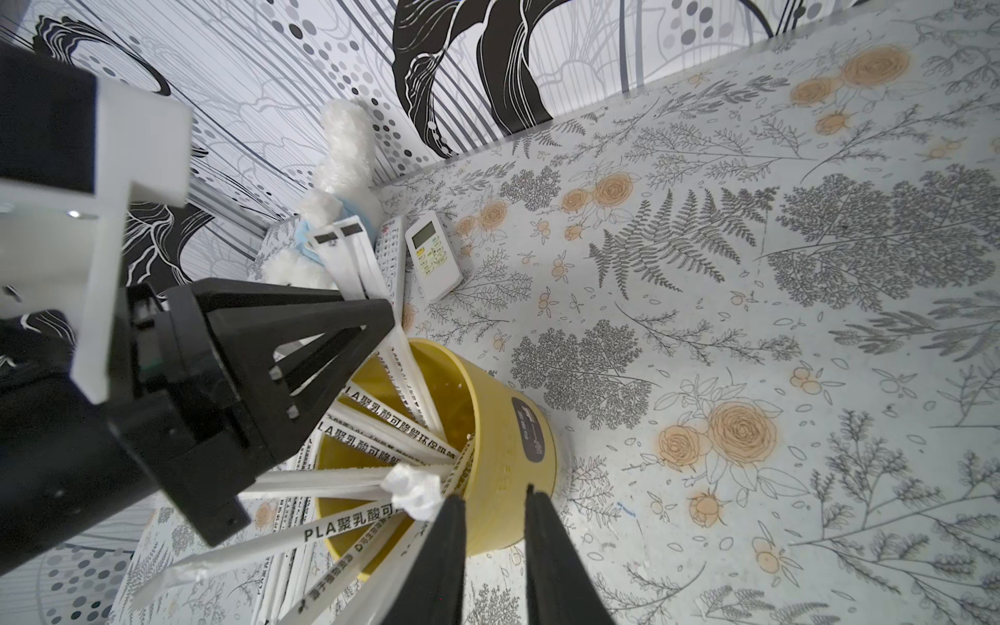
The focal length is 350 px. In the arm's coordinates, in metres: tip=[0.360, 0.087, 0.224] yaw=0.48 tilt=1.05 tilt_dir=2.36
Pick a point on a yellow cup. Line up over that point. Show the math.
Yellow cup: at (480, 407)
Where the gripper would land: (630, 521)
Gap right in the picture ≈ -0.039 m
Gap up in the picture ≈ 0.045 m
Picture right, in the arm's axes = (cos(yaw), sin(yaw)) = (cos(0.48), sin(0.48)) = (0.887, 0.462)
Picture up, in the arm's axes = (-sin(yaw), cos(yaw)) = (-0.462, 0.887)
Move = gap right × picture right + gap up × picture up = -0.039 × (0.887, 0.462) + 0.045 × (-0.462, 0.887) = (-0.055, 0.022) m
New position = tip + move = (0.360, 0.087) + (-0.055, 0.022) = (0.305, 0.109) m
Length of the move = √((-0.055)² + 0.022²) = 0.059 m
Already lined up (within 0.02 m)? 0.059 ≥ 0.02, so no
